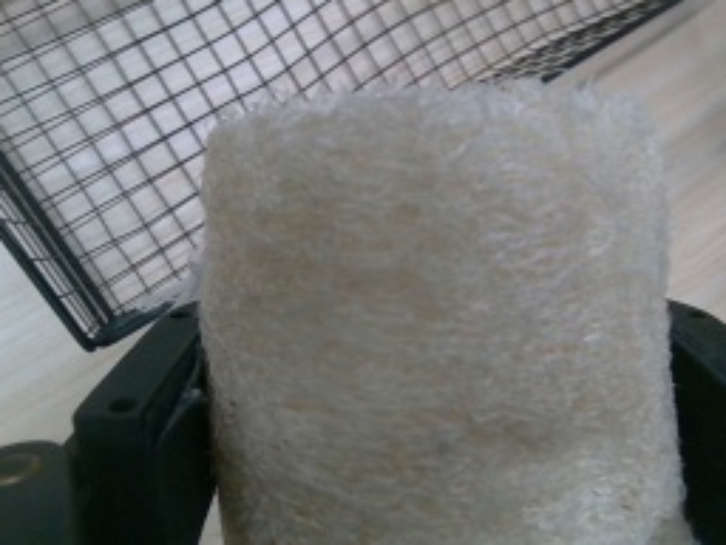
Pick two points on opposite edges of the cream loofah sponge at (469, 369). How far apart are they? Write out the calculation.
Real size ≈ 5.6 cm
Opposite edges: (213, 393), (667, 352)
Size in pixels = sqrt((667 - 213)^2 + (393 - 352)^2) = 456 px
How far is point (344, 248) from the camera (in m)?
0.07
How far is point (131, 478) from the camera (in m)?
0.07
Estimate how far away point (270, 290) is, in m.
0.07
